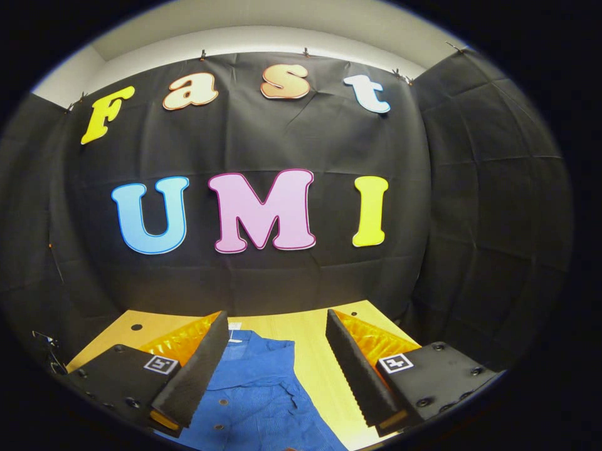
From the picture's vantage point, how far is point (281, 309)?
2.458ft

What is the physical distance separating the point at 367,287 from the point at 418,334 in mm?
496

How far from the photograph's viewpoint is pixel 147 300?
60.9cm

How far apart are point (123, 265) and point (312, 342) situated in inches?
31.49

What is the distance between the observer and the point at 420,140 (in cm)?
75.6

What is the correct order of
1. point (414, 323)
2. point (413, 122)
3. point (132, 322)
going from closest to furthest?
point (132, 322) < point (413, 122) < point (414, 323)

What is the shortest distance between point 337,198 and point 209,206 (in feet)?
1.472

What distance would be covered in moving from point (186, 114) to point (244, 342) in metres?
0.924

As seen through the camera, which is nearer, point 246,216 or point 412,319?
point 246,216

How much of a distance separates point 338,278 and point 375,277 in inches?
7.45

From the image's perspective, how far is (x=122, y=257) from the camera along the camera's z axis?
55.5cm

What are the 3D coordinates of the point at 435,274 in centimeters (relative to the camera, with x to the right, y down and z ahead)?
(65.9, 25.2, 78.1)

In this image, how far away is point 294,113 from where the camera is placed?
63.2 centimetres

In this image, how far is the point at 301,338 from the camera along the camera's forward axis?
1.868 feet

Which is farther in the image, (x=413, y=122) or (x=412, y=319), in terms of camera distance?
(x=412, y=319)

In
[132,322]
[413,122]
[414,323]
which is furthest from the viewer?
[414,323]

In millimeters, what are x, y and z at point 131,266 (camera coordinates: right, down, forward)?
(-669, 185, 571)

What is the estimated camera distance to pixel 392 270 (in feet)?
2.758

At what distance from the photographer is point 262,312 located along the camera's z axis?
732 millimetres

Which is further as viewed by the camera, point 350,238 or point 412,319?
point 412,319

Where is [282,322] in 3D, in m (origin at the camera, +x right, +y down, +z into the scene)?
(-0.059, 0.418, 0.680)

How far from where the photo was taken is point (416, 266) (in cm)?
87.6

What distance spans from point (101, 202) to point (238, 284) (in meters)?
0.695
